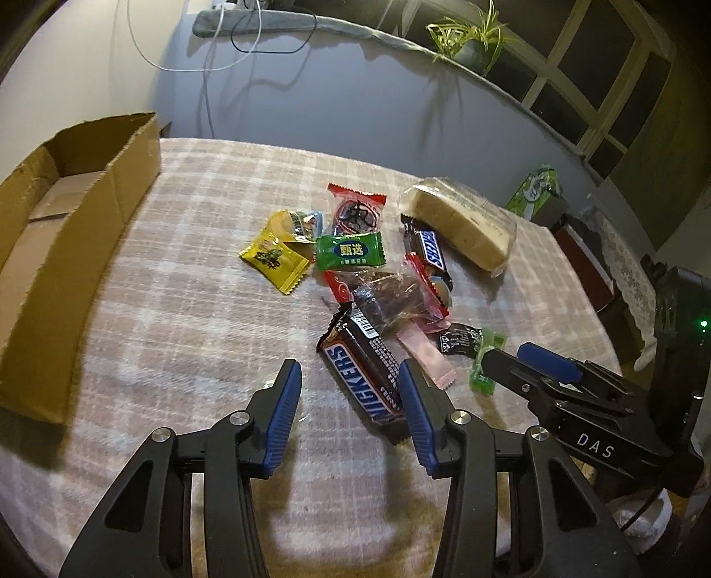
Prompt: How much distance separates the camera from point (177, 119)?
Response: 519 millimeters

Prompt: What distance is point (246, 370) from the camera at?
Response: 136 millimeters

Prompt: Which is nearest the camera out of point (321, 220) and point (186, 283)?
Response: point (186, 283)

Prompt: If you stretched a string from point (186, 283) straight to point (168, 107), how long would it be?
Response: 676 millimeters

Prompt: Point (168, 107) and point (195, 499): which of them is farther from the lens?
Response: point (168, 107)

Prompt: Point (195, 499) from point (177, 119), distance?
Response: 824 millimeters

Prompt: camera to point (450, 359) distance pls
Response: 182 millimeters

